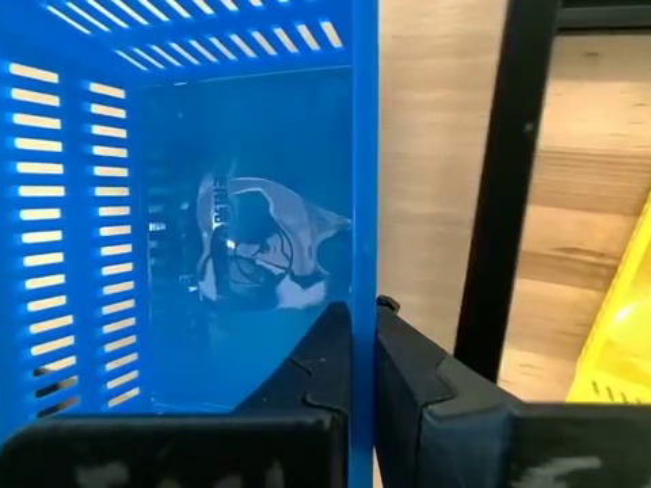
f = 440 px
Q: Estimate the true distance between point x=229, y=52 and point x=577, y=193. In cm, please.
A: 20.5 centimeters
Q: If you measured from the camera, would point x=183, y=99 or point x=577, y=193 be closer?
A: point x=183, y=99
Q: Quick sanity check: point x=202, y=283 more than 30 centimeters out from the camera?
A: no
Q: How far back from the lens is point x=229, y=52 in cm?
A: 15.5 centimeters
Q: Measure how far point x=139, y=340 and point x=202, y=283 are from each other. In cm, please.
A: 3.6 centimeters
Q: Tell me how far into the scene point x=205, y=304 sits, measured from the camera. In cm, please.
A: 17.7 centimeters
